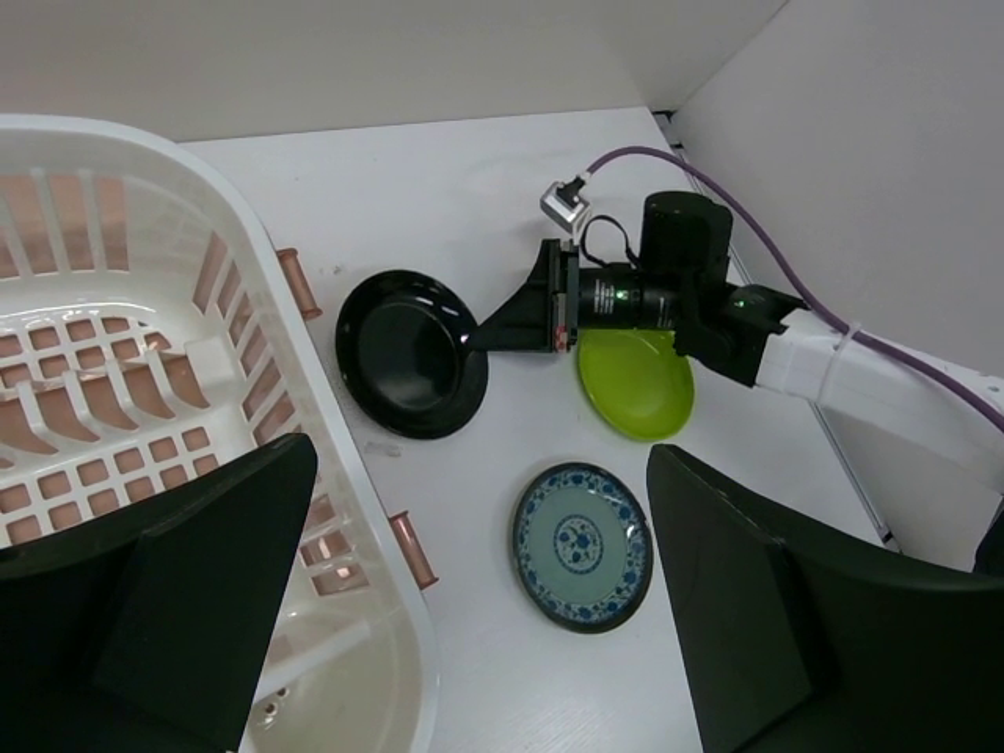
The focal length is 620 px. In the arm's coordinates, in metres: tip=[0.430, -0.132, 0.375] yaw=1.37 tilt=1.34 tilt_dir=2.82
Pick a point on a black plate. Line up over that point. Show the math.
Black plate: at (410, 372)
Spot straight below the gripper: (273, 590)
Gap right in the picture ≈ 0.085 m
Gap up in the picture ≈ 0.185 m
Picture right, in the arm's axes = (cos(yaw), sin(yaw)) = (cos(1.37), sin(1.37)) = (0.199, 0.980)
Picture up, in the arm's axes = (-sin(yaw), cos(yaw)) = (-0.980, 0.199)
Move = gap right × picture right + gap up × picture up = 0.085 × (0.199, 0.980) + 0.185 × (-0.980, 0.199) = (-0.164, 0.120) m
Target = tip + move = (0.430, -0.132) + (-0.164, 0.120) = (0.266, -0.012) m
Distance to move = √((-0.164)² + 0.120²) = 0.203 m
Lined up before moving (within 0.02 m)? 0.203 ≥ 0.02, so no
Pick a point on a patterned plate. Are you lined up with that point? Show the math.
Patterned plate: at (581, 529)
Spot straight below the gripper: (273, 590)
Gap right in the picture ≈ 0.263 m
Gap up in the picture ≈ 0.068 m
Picture right, in the arm's axes = (cos(yaw), sin(yaw)) = (cos(1.37), sin(1.37)) = (0.199, 0.980)
Picture up, in the arm's axes = (-sin(yaw), cos(yaw)) = (-0.980, 0.199)
Move = gap right × picture right + gap up × picture up = 0.263 × (0.199, 0.980) + 0.068 × (-0.980, 0.199) = (-0.014, 0.271) m
Target = tip + move = (0.430, -0.132) + (-0.014, 0.271) = (0.416, 0.139) m
Distance to move = √((-0.014)² + 0.271²) = 0.271 m
Lined up (within 0.02 m)? 0.271 ≥ 0.02, so no
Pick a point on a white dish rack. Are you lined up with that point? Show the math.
White dish rack: at (159, 356)
Spot straight below the gripper: (273, 590)
Gap right in the picture ≈ -0.103 m
Gap up in the picture ≈ 0.138 m
Picture right, in the arm's axes = (cos(yaw), sin(yaw)) = (cos(1.37), sin(1.37)) = (0.199, 0.980)
Picture up, in the arm's axes = (-sin(yaw), cos(yaw)) = (-0.980, 0.199)
Move = gap right × picture right + gap up × picture up = -0.103 × (0.199, 0.980) + 0.138 × (-0.980, 0.199) = (-0.156, -0.073) m
Target = tip + move = (0.430, -0.132) + (-0.156, -0.073) = (0.274, -0.205) m
Distance to move = √((-0.156)² + (-0.073)²) = 0.172 m
Lined up (within 0.02 m)? 0.172 ≥ 0.02, so no
